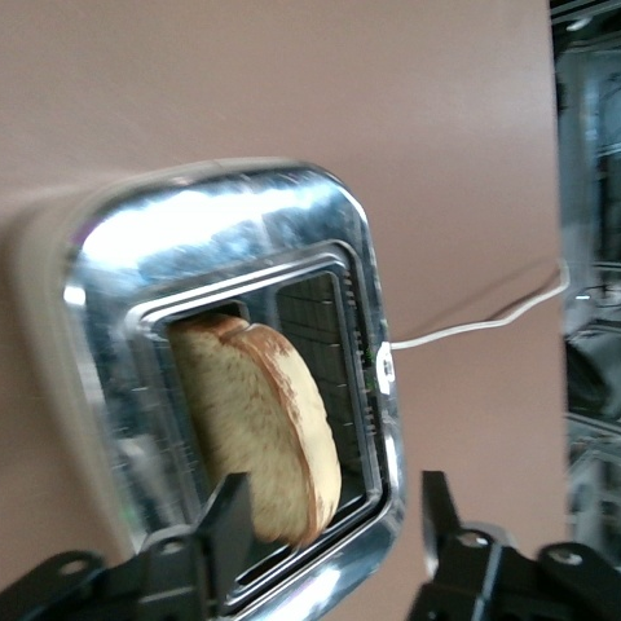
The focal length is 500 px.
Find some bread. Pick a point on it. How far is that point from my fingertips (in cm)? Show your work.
Where the fingertips would meet: at (336, 494), depth: about 16.4 cm
Bread: at (256, 440), depth: about 20.5 cm
Ahead = object depth - fingertip depth = 20.5 - 16.4 = 4.1 cm
Right of the fingertips: about -3.5 cm
Down from the fingertips: about -0.7 cm
Distance = sqrt(ahead^2 + right^2 + down^2) = sqrt(4.1^2 + (-3.5)^2 + (-0.7)^2) = 5.4 cm
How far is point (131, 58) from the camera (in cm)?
33.8
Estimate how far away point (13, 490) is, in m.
0.328
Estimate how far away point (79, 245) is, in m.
0.181
